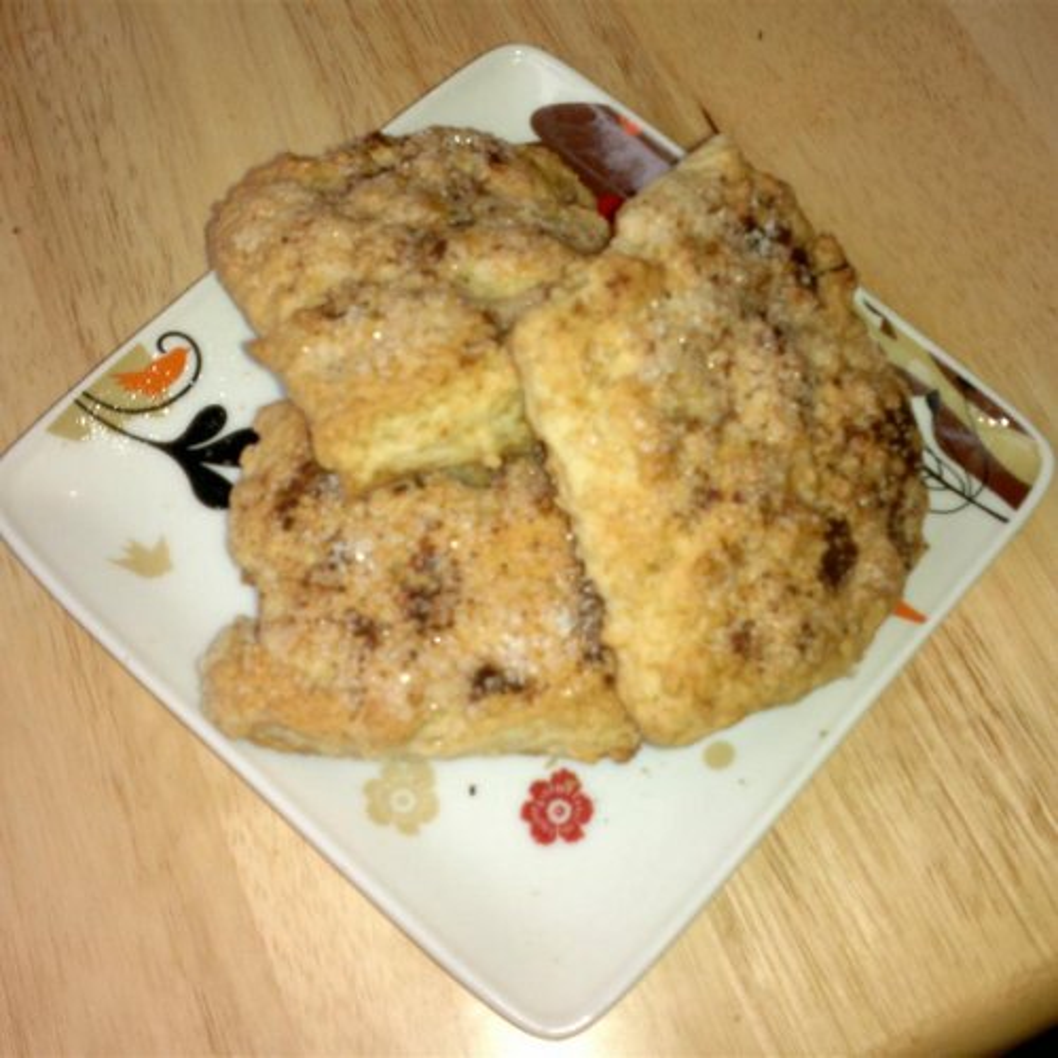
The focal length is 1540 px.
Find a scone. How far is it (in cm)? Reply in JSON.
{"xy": [722, 447], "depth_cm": 31.8}
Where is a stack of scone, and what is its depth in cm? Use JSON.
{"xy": [546, 453], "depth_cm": 31.9}
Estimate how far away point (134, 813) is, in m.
0.356
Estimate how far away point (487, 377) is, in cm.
31.8
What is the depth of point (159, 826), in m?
0.356
